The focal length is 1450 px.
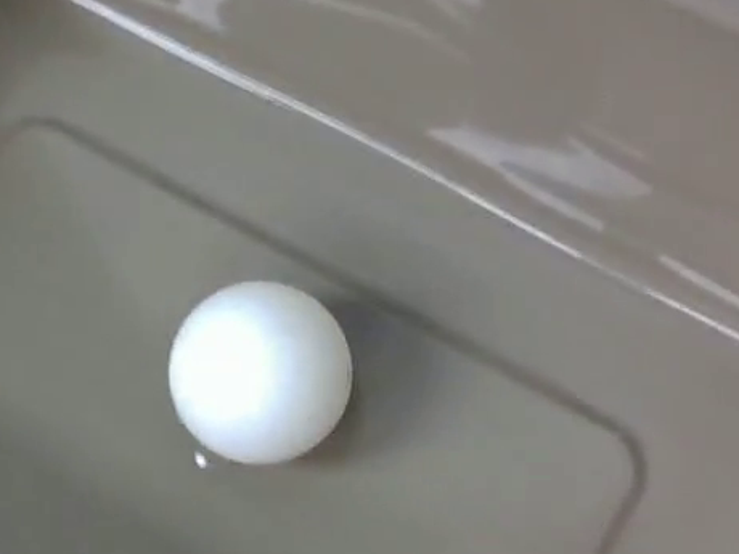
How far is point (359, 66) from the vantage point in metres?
0.345

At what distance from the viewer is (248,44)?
0.349 metres

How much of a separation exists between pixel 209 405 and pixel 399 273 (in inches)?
2.25

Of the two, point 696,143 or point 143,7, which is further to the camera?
point 143,7

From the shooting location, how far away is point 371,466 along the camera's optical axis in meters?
0.322

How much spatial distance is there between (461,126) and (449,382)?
6.0 centimetres

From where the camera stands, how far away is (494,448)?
0.321 m

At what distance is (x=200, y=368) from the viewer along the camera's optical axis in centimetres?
30.4

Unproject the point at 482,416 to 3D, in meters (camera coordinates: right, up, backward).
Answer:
(0.025, -0.031, -0.323)

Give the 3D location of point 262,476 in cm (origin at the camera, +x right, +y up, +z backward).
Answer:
(-2.4, -4.4, -32.2)

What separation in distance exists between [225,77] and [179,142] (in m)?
0.019

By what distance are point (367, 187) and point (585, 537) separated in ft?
0.305

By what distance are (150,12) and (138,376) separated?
89 mm

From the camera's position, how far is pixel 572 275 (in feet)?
1.086

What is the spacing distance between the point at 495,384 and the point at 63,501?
101mm

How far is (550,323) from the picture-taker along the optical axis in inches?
12.92

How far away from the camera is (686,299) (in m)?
0.329

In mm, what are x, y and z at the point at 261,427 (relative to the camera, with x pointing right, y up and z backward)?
(-23, -31, -302)

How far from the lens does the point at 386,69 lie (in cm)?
34.4
